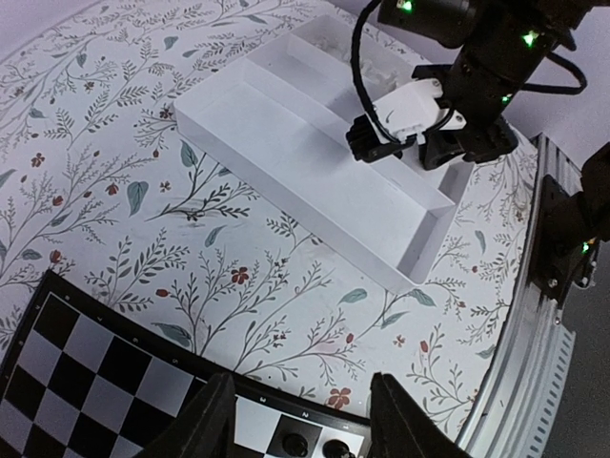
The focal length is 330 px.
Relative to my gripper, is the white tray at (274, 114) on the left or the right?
left
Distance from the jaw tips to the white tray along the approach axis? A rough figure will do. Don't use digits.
two hundred seventy-five millimetres
